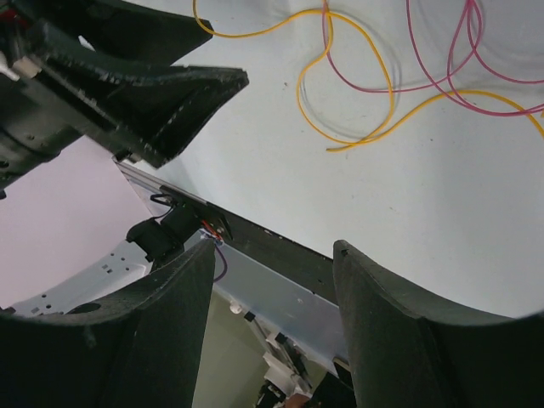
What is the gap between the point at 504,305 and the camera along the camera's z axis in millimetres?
296

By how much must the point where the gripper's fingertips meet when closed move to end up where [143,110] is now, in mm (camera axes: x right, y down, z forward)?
(-77, -73, 45)

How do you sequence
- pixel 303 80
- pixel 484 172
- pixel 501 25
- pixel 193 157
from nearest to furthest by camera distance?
pixel 501 25 < pixel 484 172 < pixel 303 80 < pixel 193 157

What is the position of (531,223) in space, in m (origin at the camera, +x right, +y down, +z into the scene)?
(0.175, 0.012, 0.225)

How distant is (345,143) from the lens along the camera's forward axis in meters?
0.278

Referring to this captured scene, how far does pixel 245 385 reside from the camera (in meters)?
2.344

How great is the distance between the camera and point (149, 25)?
0.229 metres

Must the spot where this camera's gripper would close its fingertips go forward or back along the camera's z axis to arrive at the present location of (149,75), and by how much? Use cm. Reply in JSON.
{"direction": "forward", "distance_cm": 3.0}

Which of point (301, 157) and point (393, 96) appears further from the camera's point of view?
point (301, 157)

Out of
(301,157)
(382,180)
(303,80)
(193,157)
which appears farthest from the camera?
(193,157)

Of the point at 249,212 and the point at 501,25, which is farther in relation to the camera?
the point at 249,212

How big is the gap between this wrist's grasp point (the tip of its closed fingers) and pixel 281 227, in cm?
32.8

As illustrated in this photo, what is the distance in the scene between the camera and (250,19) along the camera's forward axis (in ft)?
0.848

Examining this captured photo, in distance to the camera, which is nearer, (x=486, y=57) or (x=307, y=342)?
(x=486, y=57)

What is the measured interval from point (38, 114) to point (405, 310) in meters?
0.209

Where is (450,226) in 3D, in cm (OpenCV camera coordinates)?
(14.4, 1.7, 27.2)

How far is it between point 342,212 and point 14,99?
28.5 centimetres

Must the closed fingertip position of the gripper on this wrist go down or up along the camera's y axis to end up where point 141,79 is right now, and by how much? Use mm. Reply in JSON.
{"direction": "up", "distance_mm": 84}

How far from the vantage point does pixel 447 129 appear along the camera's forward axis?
21.8cm

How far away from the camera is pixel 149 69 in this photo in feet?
0.599

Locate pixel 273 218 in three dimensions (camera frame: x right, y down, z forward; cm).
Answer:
(-0.4, 1.7, 47.2)

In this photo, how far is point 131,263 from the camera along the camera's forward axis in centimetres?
53.7

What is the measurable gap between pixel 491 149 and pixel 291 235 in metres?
0.296

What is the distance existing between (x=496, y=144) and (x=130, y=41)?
0.252 metres

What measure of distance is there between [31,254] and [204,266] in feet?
2.686

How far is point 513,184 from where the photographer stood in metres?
0.214

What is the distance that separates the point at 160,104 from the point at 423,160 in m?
0.187
